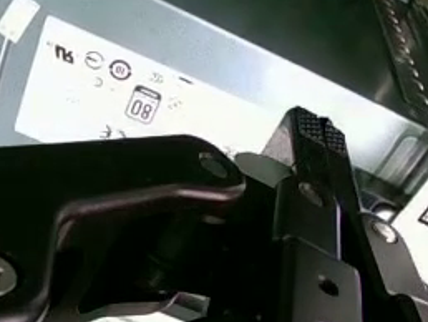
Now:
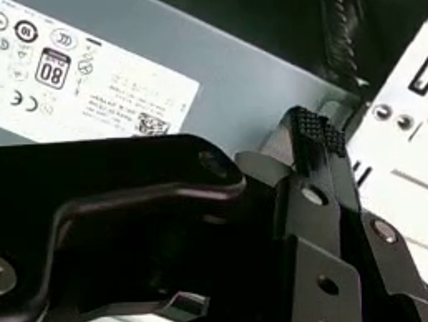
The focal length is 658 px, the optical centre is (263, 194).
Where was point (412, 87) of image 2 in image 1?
out of view
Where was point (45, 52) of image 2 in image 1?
[137, 89]
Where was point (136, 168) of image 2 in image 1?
on the gripper
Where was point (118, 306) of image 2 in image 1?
on the gripper
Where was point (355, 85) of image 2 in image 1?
out of view
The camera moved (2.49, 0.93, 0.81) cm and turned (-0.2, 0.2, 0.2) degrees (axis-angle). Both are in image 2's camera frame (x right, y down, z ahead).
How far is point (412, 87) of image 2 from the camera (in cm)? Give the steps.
Same point in image 1: out of view, so can't triangulate
Depth ≈ 18.0 cm
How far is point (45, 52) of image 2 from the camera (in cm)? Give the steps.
Same point in image 1: (137, 89)
Lens distortion: small
Corrected for the turn = (137, 89) rotated by (0.2, -0.2, -0.2) degrees = (134, 87)
Disparity in x = 134 - 45 = 89 px
Pixels from centre = 134 - 263 = -129 px
Depth = (focal length · move right - pixels from centre · move ahead) / disparity = (658 · 2.49 - (-129) · 0.81) / 89 = (1638.42 - (-104.49)) / 89 = 1742.91 / 89 = 19.6 cm
